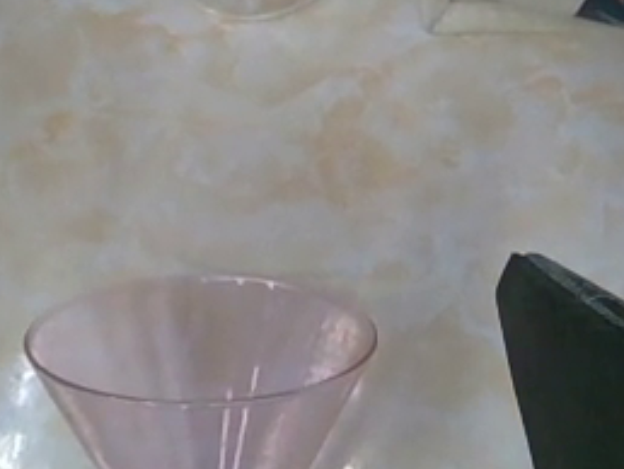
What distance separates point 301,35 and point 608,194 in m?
0.13

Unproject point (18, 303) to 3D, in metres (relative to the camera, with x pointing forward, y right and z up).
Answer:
(0.387, -0.121, -0.028)

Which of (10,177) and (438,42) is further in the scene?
(10,177)

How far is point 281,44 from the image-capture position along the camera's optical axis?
38.1cm

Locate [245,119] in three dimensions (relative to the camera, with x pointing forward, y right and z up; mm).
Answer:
(379, -27, 46)

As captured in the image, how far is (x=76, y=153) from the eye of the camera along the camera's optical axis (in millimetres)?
393

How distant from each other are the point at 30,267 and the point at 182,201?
0.07 m

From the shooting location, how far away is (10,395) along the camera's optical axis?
382 mm

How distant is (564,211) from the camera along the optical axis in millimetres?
348

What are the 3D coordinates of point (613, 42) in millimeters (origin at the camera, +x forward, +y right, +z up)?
(353, 111, 71)

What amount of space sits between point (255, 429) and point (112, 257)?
0.293 ft

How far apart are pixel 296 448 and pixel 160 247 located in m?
0.09

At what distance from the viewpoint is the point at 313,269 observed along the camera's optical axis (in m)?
0.36

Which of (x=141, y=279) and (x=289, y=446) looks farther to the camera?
(x=141, y=279)

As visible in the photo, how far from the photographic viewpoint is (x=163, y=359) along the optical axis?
1.215ft

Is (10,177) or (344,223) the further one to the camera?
(10,177)

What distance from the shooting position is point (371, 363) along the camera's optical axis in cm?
35.4

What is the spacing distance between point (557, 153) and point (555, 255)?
37 mm

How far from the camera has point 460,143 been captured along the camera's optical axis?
1.179 feet

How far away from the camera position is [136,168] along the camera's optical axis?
1.266 feet

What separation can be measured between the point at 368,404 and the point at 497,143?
0.350 feet
